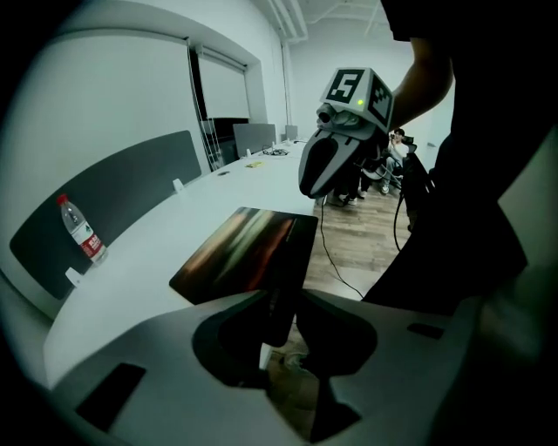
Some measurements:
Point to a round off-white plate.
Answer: The camera can't see the round off-white plate from here.
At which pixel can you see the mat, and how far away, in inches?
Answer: <245, 248>, 9.1 in
